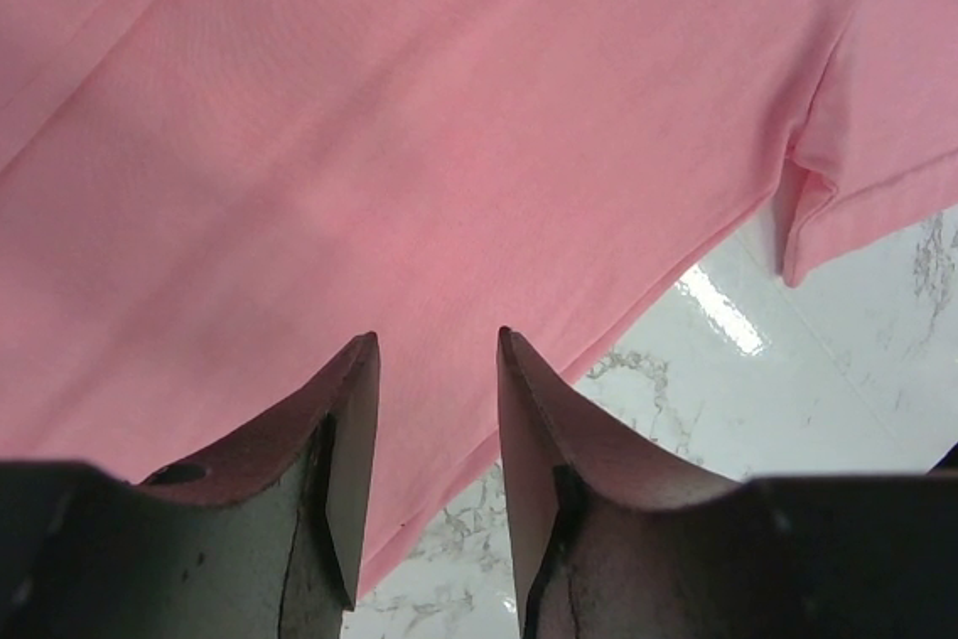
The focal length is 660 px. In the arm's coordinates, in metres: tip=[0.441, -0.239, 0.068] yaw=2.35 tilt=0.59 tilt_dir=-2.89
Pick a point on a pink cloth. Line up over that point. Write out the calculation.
Pink cloth: at (441, 102)
Going straight down, the gripper lands at: (378, 264)
Offset right in the picture: about 0.020 m
Offset up in the picture: about 0.047 m
Picture right, in the arm's axes = (cos(yaw), sin(yaw)) = (cos(2.35), sin(2.35)) = (-0.703, 0.711)
Picture up, in the arm's axes = (-sin(yaw), cos(yaw)) = (-0.711, -0.703)
Move = offset right * picture right + offset up * picture up = 0.020 * (-0.703, 0.711) + 0.047 * (-0.711, -0.703) = (-0.047, -0.019) m
Target = tip + move = (0.441, -0.239) + (-0.047, -0.019) = (0.394, -0.258) m
Distance to move = sqrt((-0.047)^2 + (-0.019)^2) = 0.051 m
Lined up before moving (within 0.02 m)? 0.051 >= 0.02, so no
